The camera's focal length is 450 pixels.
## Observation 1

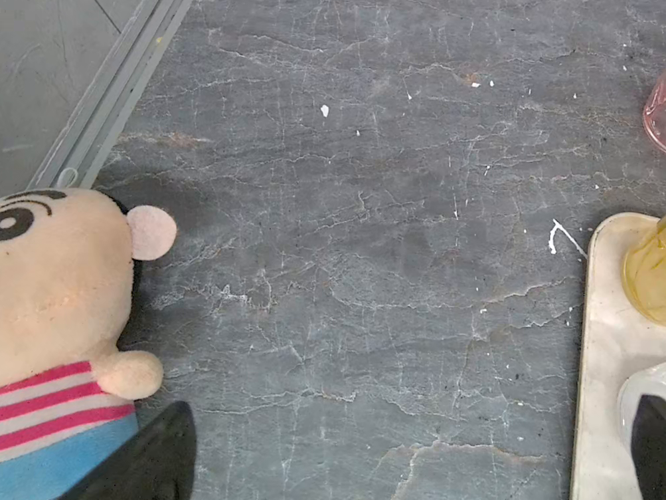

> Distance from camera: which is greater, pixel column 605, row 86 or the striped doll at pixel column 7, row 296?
pixel column 605, row 86
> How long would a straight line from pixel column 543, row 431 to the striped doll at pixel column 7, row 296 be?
~12.0 inches
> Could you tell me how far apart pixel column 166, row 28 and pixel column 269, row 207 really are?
~7.4 inches
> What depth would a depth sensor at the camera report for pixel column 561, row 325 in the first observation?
~11.7 inches
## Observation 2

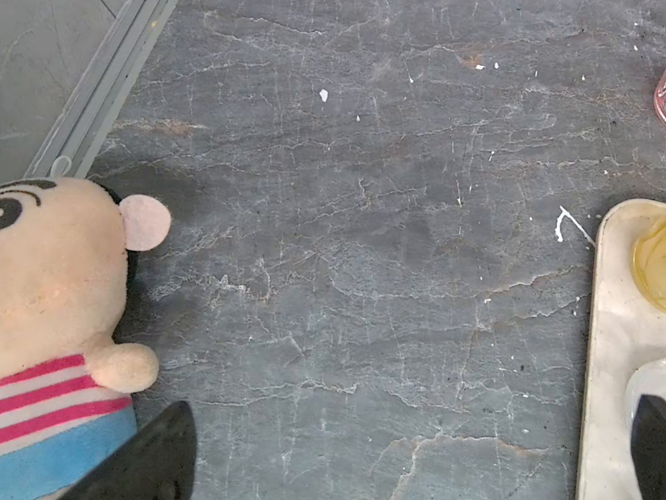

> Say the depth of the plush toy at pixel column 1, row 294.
~9.9 inches
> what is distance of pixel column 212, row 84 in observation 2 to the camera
~14.3 inches
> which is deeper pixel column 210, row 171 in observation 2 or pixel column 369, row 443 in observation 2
pixel column 210, row 171 in observation 2
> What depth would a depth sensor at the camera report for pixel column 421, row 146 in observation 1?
~13.5 inches
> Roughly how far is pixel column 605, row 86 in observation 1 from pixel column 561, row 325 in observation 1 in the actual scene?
~7.8 inches
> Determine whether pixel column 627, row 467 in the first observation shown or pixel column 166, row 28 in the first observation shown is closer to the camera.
pixel column 627, row 467 in the first observation shown
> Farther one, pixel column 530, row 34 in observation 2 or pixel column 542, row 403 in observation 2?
pixel column 530, row 34 in observation 2
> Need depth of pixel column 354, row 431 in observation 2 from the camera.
~11.5 inches
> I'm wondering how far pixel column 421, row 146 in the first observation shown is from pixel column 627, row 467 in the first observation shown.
~9.6 inches
